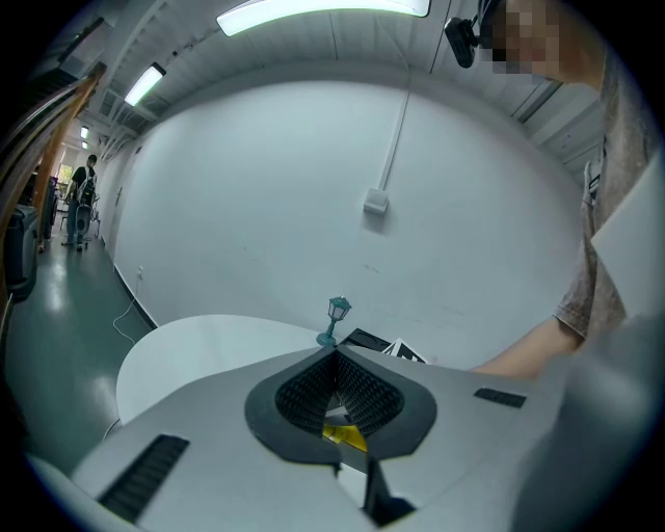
The point at (277, 160) lies at roughly 689 millimetres from the camera.
Taking depth into account, the point at (277, 160) and the point at (243, 200) are 270 millimetres apart.
The camera's distance to the point at (402, 209) comes out to 605 millimetres.
The vector from the point at (197, 355) to the point at (280, 262) has a length of 477 millimetres.
